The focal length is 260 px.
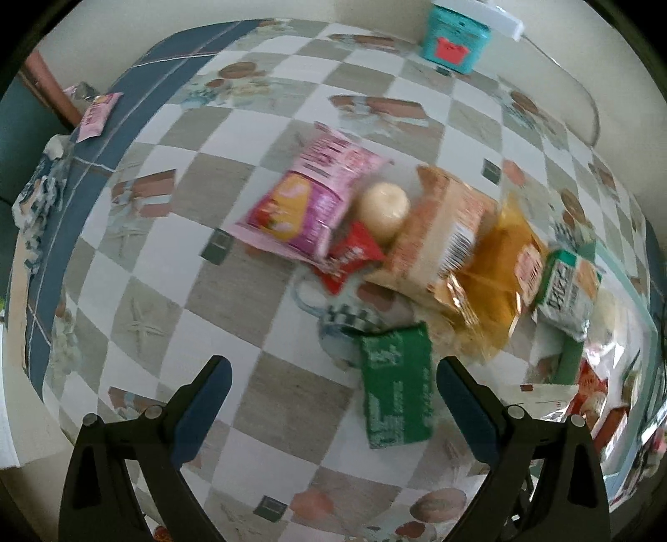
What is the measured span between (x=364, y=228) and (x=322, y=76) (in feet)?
0.659

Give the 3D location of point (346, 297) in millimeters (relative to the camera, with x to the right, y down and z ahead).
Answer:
(9, 7, 166)

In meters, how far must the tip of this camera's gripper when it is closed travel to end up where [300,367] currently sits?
0.038

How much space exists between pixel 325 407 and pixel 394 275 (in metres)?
0.094

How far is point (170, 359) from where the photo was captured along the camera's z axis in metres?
0.156

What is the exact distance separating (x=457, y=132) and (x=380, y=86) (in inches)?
3.71

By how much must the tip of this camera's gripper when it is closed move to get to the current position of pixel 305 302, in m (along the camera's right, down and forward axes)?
(-0.017, -0.024, 0.035)

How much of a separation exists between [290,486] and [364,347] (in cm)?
12.0

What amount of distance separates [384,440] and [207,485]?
14.5 cm

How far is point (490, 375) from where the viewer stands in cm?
15.8

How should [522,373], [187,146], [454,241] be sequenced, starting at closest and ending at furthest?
[454,241] → [522,373] → [187,146]

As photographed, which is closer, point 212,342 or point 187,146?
point 212,342

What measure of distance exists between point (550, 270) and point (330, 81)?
0.276 metres

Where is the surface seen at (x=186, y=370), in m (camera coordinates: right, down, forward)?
(-0.104, 0.060, 0.155)

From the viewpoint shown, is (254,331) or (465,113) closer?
(254,331)

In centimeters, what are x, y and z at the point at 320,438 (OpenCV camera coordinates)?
(-0.8, 10.1, 15.0)

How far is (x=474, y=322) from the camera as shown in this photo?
145 mm

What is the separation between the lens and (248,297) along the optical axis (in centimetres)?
16.5

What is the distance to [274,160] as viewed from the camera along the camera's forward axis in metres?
0.185

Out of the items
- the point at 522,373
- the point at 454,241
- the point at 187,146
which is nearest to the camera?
the point at 454,241

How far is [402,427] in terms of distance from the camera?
0.420 ft

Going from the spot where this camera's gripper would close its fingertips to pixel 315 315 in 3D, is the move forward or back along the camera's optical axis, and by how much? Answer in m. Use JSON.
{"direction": "forward", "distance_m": 0.034}

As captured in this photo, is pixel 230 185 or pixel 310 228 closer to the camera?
pixel 310 228

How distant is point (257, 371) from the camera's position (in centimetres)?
15.7

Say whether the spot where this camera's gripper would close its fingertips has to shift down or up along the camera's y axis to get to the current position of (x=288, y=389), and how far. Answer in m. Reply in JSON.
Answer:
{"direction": "down", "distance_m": 0.032}

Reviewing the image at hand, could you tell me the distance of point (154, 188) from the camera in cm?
18.0

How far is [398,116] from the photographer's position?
197 mm
